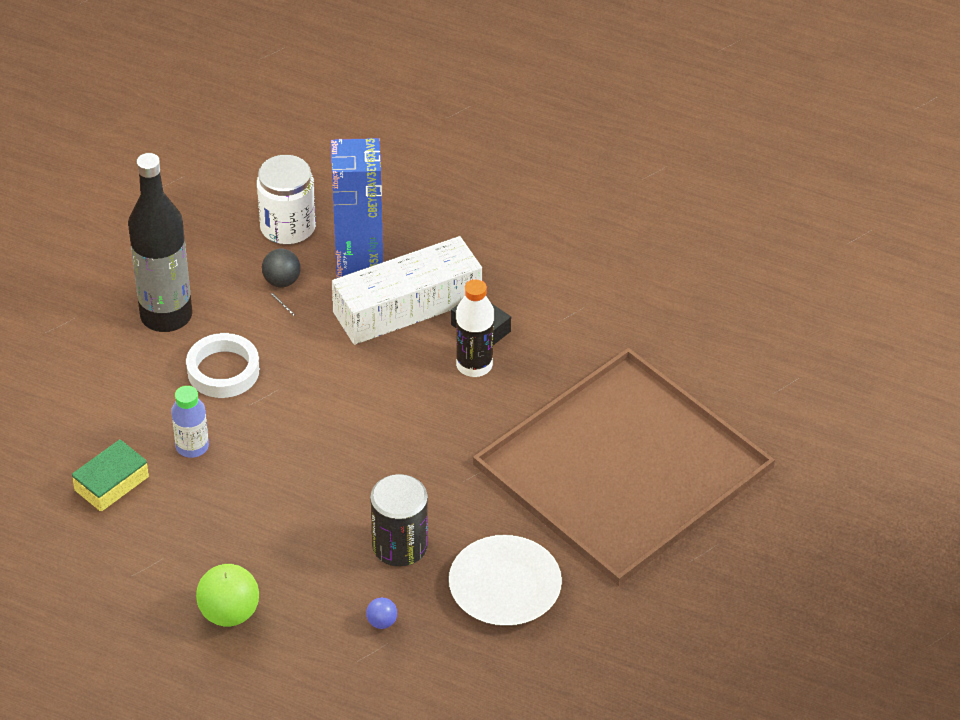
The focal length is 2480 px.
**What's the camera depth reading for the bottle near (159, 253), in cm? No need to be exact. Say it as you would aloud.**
three hundred forty-five centimetres

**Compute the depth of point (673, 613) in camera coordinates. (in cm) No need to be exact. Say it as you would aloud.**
three hundred twenty-four centimetres

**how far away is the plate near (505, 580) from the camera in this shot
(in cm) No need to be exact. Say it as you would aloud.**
three hundred twenty-seven centimetres

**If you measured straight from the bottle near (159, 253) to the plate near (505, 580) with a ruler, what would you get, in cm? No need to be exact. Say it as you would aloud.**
sixty-eight centimetres

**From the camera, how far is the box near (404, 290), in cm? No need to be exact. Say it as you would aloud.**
three hundred fifty-four centimetres

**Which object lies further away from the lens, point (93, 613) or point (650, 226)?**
point (650, 226)

